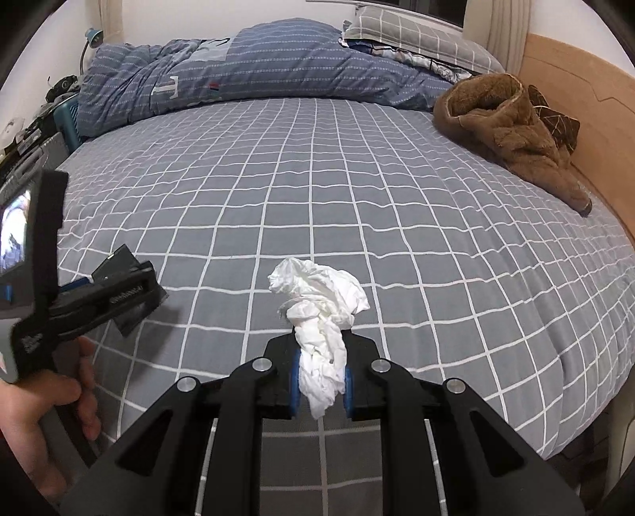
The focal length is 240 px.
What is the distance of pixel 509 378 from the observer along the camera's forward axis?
139mm

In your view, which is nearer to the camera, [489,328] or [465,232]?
[489,328]

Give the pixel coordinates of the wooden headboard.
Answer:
[575,99]

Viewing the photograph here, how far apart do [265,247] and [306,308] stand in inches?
5.56

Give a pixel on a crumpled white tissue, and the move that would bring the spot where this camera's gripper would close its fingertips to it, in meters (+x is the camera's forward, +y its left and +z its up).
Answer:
[321, 305], offset (-0.036, 0.002, 0.018)

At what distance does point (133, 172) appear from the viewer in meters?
0.336

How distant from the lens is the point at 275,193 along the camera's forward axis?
27.9 cm

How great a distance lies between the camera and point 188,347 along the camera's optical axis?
0.150 meters

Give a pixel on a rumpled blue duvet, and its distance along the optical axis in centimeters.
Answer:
(246, 67), 55.6 centimeters

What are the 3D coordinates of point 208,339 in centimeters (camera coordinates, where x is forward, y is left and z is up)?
(15.7, 8.4, -5.8)

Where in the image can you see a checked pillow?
(412, 31)

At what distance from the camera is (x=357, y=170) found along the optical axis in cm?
32.6

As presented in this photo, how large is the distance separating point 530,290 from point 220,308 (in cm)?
30.8

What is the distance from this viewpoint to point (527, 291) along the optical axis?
19.6cm

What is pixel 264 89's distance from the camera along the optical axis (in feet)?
2.051

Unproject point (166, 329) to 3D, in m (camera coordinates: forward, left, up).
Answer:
(0.159, 0.124, -0.056)

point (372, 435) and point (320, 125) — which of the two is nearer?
point (372, 435)

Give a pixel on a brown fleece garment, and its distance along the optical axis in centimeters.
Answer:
(512,131), 36.5 centimeters

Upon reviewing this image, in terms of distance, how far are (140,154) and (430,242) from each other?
0.590 m

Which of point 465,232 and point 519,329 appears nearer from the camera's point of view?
point 519,329

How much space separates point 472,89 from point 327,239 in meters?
0.546

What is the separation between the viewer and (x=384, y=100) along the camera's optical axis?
2.141 feet
